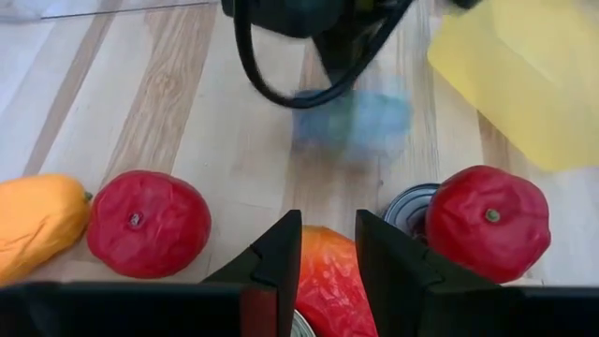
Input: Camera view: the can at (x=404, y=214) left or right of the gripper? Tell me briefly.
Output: Hmm, right.
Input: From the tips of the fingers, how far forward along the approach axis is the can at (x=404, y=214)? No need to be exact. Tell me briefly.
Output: 10 centimetres or so.
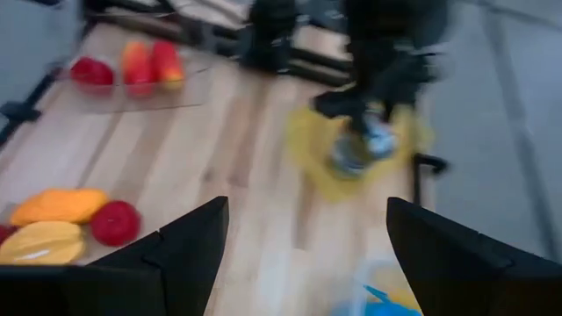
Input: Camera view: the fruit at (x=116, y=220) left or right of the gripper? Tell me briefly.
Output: Hmm, left.
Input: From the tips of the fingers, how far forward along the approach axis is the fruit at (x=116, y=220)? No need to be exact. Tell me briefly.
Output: 25 centimetres or so.
